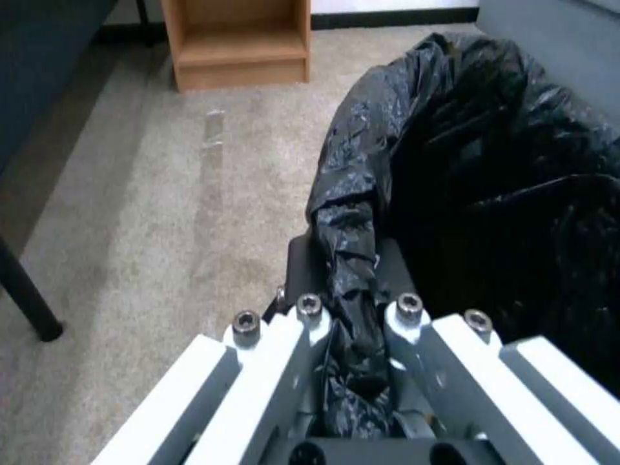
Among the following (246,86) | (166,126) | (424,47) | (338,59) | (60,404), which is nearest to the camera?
(424,47)

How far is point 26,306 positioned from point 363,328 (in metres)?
0.51

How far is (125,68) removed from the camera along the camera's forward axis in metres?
1.00

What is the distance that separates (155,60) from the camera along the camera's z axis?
1.05m

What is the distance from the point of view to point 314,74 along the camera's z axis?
3.314 feet

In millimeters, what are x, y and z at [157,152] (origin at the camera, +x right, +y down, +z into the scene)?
(-350, -137, 730)

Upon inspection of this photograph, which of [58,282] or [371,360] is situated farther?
[58,282]

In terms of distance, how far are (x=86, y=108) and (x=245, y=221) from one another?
0.58 m

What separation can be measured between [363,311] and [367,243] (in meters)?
0.02

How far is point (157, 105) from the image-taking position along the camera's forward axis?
86.3 centimetres

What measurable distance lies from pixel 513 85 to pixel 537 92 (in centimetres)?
1.6

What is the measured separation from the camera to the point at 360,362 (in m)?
0.09

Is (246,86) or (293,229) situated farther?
(246,86)

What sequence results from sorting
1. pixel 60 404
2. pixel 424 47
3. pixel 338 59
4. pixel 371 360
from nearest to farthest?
pixel 371 360 < pixel 424 47 < pixel 60 404 < pixel 338 59

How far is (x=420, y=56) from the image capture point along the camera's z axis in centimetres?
14.3

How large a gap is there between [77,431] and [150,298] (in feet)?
0.52

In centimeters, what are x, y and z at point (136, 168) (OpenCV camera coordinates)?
(-37.9, -10.5, 69.4)

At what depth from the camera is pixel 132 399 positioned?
40.6 centimetres

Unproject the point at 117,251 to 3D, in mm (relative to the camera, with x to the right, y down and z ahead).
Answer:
(-335, 26, 552)

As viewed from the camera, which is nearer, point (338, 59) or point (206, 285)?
point (206, 285)

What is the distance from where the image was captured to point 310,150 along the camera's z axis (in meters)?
0.75

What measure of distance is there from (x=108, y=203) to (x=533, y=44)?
4.364 ft

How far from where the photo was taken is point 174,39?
0.87 m
